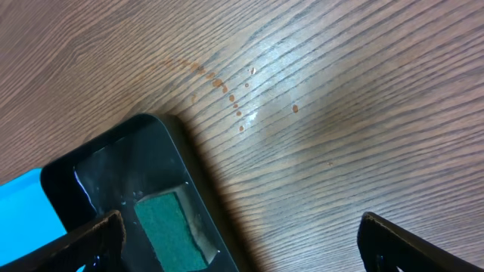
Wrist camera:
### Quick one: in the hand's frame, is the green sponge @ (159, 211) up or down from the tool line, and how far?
Move the gripper 110 mm down.

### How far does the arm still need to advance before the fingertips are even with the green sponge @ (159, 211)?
Around 130 mm forward.

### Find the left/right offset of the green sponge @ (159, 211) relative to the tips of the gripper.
Just about 86 mm to the left.

